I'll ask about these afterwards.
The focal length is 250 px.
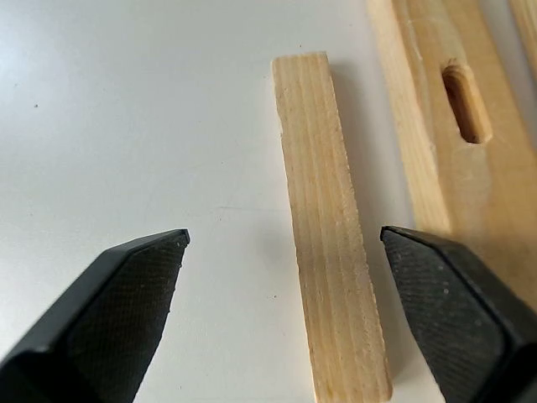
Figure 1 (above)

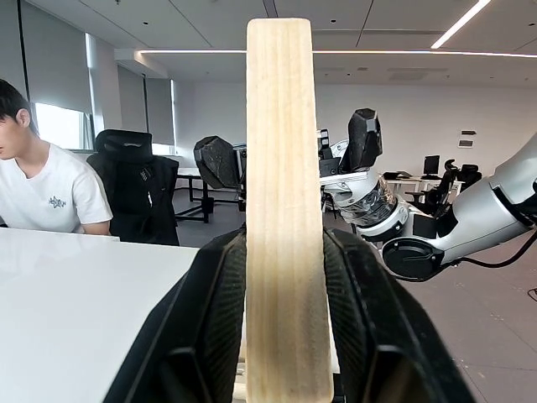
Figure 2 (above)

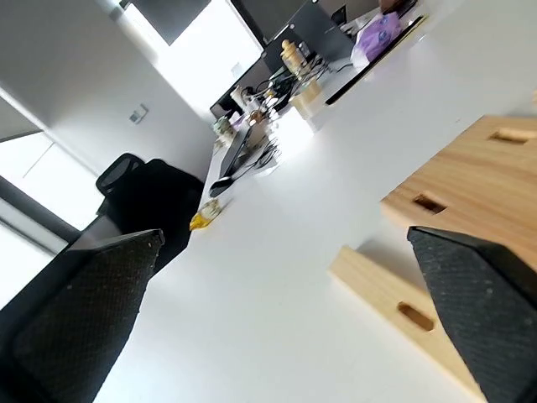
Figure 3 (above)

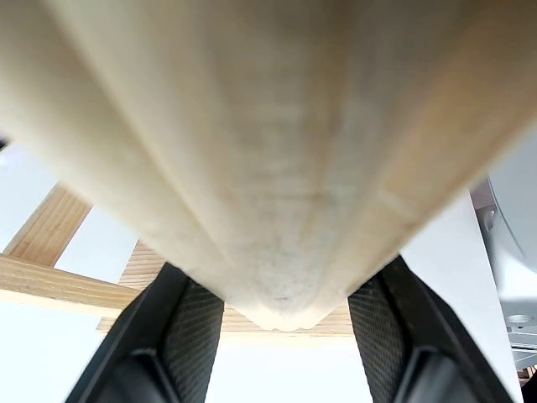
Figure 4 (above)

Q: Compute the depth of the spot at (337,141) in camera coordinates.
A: Approximately 0.038 m.
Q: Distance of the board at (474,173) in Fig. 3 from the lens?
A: 0.226 m from the camera.
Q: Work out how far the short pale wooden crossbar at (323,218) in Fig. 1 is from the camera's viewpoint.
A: 0.109 m.
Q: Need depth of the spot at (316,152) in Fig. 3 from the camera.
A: It's about 0.554 m away.
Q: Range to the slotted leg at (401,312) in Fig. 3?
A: 0.196 m, roughly.
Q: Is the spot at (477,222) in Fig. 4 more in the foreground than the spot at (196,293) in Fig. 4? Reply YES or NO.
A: NO
